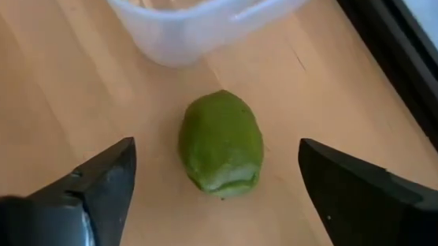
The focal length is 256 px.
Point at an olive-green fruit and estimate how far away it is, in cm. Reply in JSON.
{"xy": [221, 141], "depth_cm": 12.0}
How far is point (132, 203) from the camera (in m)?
0.155
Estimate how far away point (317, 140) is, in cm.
17.2
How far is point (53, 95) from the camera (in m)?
0.155
